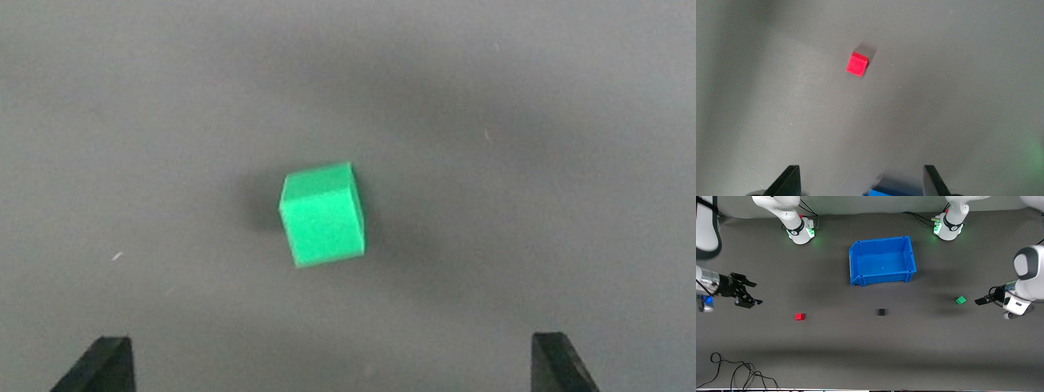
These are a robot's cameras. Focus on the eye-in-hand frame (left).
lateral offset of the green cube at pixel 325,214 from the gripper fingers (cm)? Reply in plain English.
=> The lateral offset of the green cube at pixel 325,214 from the gripper fingertips is 1.5 centimetres to the left.
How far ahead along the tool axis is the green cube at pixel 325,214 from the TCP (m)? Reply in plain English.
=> The fingertips would draw level with the green cube at pixel 325,214 after a forward move of 0.164 metres.
